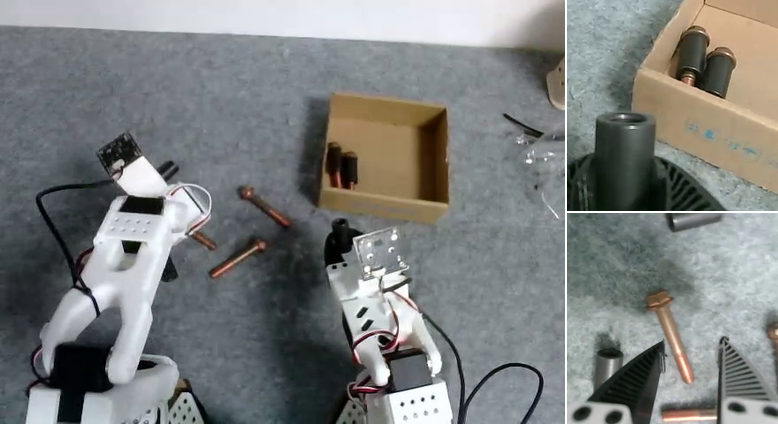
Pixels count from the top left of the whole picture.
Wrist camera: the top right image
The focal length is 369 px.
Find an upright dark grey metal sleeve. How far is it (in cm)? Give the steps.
Location: (623, 143)
Edge pixels: (592, 175), (655, 175)
Size in the image = 655 - 592 = 63 px
Physical size ≈ 2.0 cm
Distance = focal length · physical size / size in the image = 369 · 2.0 / 63 = 11.7 cm
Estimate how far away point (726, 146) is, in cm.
19.4
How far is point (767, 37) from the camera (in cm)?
29.3
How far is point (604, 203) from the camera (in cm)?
11.6
